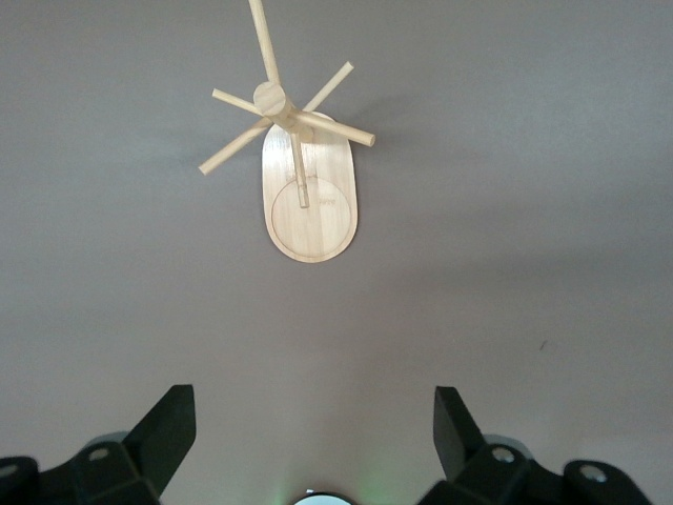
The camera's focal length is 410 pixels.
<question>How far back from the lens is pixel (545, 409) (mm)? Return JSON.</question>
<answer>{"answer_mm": 671}</answer>
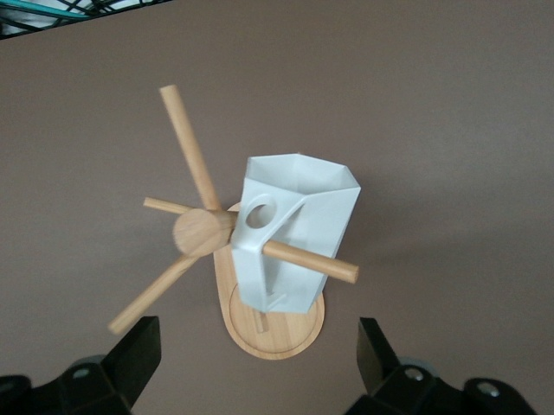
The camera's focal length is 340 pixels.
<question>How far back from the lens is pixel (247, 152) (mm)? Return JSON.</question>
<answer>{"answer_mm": 460}</answer>
